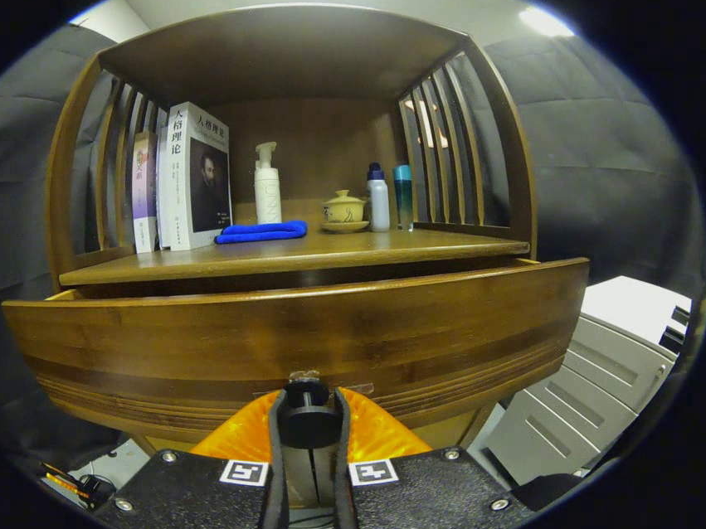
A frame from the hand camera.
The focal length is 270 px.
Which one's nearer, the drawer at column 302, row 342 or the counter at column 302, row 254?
drawer
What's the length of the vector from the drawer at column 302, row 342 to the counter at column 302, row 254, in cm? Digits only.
10.3
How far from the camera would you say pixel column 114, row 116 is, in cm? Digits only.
22.0
